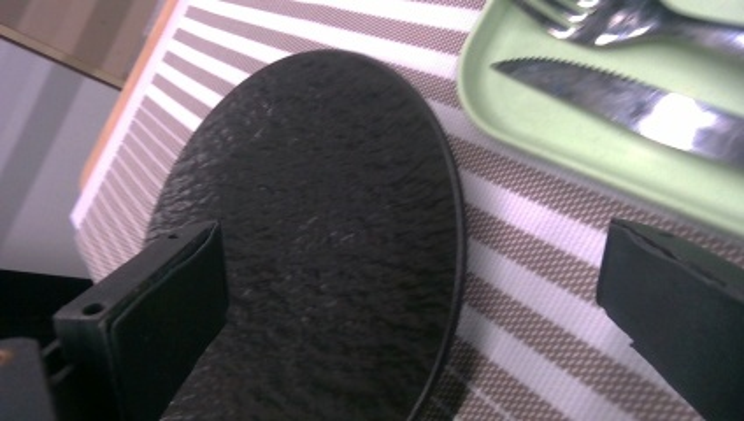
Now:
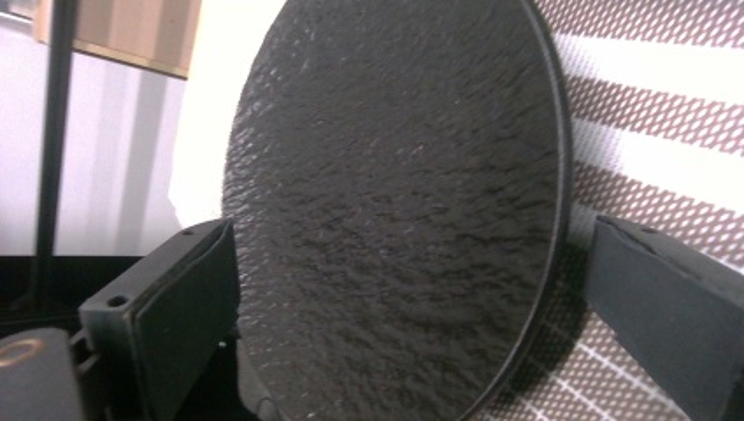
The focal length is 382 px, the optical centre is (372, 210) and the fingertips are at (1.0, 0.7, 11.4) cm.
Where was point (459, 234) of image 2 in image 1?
[373, 317]
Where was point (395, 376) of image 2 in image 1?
out of view
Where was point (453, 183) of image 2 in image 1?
[375, 272]
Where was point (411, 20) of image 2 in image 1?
[360, 129]
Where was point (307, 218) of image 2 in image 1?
[235, 274]
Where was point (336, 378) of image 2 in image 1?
out of view
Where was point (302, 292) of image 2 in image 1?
[217, 346]
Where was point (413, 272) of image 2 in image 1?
[330, 343]
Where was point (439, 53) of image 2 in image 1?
[378, 164]
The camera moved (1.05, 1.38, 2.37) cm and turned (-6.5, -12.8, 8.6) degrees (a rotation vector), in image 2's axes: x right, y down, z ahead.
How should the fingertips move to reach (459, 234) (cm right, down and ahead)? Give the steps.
Same point in image 1: (373, 317)
Lens distortion: small
With the camera's turn undone = (373, 317) rotated by (6.5, 12.8, -8.6) degrees = (472, 266)
Shift in y = 266 − 234 = 32 px
Pixels from centre = 266 − 210 = 56 px
Depth = (focal length × move down − pixels from centre × move ahead) ÷ shift = (382 × 1.38 − 56 × 2.37) ÷ 32 = (527.16 − 132.72) ÷ 32 = 394.44 ÷ 32 = 12.3 cm
Right of the camera = (x − centre x) × depth ÷ focal length = (459 − 372) × 12.3 ÷ 382 = 2.8 cm
Down from the camera = (y − centre y) × depth ÷ focal length = (234 − 210) × 12.3 ÷ 382 = 0.8 cm
Offset = (right, down, depth) − fingertips = (2.8, 0.8, 12.3) − (1.0, 0.7, 11.4) = (1.8, 0.1, 0.9) cm
Would the fingertips close on that exact spot? maybe
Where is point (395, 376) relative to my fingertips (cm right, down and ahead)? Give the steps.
Same point in image 1: out of view, so can't triangulate
Estimated depth ≈ 13.5 cm
Right of the camera = (x − centre x) × depth ÷ focal length = (395 − 372) × 13.5 ÷ 382 = 0.8 cm
Down from the camera = (y − centre y) × depth ÷ focal length = (376 − 210) × 13.5 ÷ 382 = 5.9 cm
Offset = (right, down, depth) − fingertips = (0.8, 5.9, 13.5) − (1.0, 0.7, 11.4) = (-0.2, 5.2, 2.1) cm
Would the fingertips close on that exact spot? no
